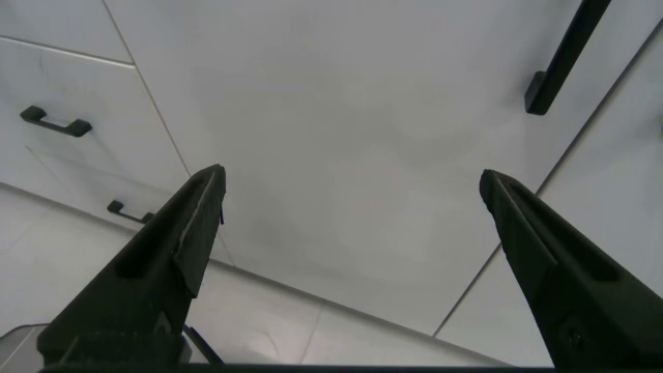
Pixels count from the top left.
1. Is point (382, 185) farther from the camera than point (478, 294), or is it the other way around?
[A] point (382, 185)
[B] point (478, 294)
[B] point (478, 294)
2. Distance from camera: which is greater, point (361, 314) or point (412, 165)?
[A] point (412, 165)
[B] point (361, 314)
[B] point (361, 314)
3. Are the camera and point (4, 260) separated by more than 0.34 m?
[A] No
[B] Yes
[B] Yes
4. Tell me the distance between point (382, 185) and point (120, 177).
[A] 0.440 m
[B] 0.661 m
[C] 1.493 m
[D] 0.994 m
[A] 0.440 m
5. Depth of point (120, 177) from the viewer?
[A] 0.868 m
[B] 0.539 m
[B] 0.539 m
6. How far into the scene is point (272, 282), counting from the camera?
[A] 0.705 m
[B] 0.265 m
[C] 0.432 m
[A] 0.705 m
